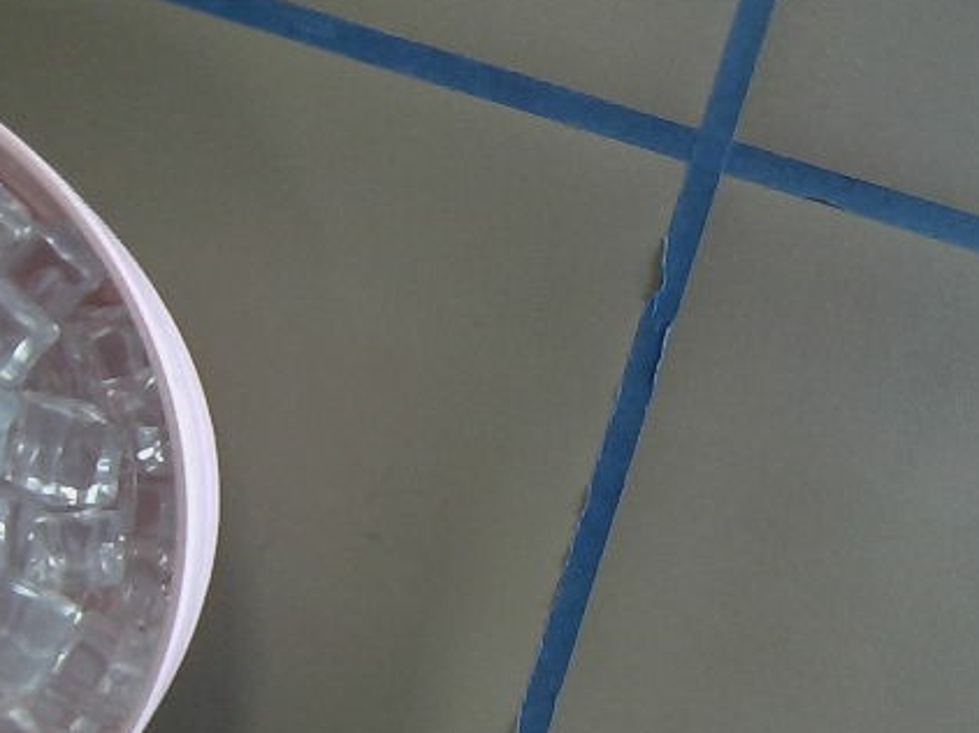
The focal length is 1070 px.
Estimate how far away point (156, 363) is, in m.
0.224
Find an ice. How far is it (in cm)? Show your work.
Location: (63, 448)
Opposite edges: (12, 441), (121, 463)
Size in pixels = √((121 − 12)² + (463 − 441)²) = 111 px
True size ≈ 2.6 cm
Depth = focal length × true size ÷ size in pixels = 1070 × 2.6 ÷ 111 = 25.1 cm
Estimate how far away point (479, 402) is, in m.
0.320
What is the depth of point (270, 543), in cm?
32.2
